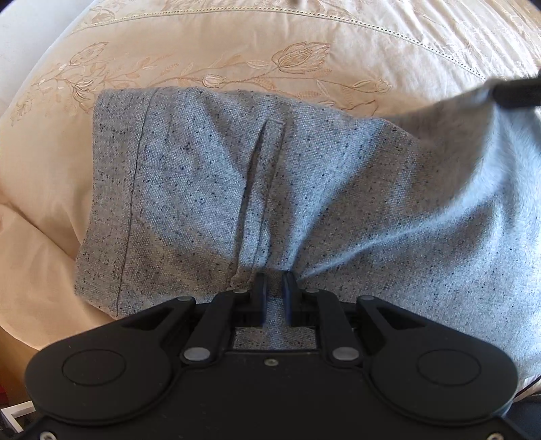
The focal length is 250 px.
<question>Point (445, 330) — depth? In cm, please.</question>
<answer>6.0 cm</answer>
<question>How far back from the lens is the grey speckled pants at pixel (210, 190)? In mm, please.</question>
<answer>146 mm</answer>
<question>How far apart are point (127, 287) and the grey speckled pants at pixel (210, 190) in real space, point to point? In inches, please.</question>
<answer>3.3 in</answer>
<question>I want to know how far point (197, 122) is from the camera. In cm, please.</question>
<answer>14.4 cm</answer>
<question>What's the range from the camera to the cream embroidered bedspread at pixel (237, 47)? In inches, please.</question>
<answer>7.8 in</answer>
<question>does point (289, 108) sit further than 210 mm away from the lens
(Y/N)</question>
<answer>N</answer>
